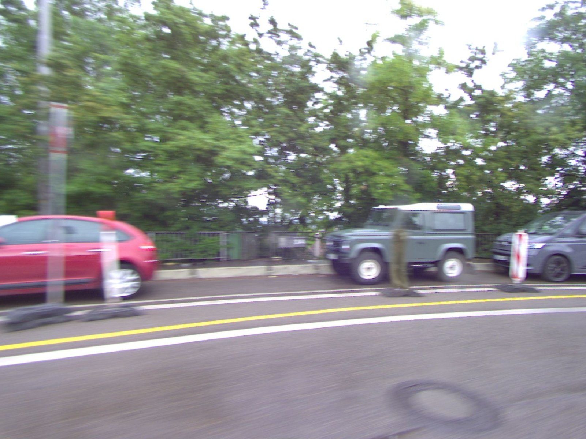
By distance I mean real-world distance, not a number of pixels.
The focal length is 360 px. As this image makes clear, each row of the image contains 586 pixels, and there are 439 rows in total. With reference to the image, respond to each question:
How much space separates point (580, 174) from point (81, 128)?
19722mm

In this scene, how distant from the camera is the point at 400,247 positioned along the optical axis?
7.54 metres

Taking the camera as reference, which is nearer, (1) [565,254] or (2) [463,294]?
(2) [463,294]

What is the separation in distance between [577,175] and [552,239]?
980cm

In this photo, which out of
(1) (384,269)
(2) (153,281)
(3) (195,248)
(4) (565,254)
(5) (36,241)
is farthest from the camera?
(3) (195,248)

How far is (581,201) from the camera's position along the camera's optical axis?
14705 mm

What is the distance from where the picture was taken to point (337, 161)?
42.8ft

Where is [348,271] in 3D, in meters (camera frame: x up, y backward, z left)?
(-1.42, -10.26, -1.58)

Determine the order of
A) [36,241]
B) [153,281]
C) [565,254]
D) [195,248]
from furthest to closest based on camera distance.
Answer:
[195,248] > [565,254] > [153,281] > [36,241]

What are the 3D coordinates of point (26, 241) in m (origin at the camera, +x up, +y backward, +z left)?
(-0.34, -5.80, 4.33)

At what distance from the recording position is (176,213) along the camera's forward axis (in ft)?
36.9

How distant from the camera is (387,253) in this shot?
25.7 feet

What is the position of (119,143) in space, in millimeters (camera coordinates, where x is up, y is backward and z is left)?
(2101, -10312, 4978)

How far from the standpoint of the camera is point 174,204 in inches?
459

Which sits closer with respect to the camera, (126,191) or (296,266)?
(296,266)

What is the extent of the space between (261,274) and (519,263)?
241 inches

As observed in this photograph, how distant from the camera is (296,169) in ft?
45.6

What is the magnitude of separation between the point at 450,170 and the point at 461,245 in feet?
19.8

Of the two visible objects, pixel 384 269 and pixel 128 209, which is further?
pixel 128 209

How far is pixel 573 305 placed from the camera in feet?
22.0

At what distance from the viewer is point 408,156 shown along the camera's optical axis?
1419cm

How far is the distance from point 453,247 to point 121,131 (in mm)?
9346

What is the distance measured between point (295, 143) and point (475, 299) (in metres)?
10.3
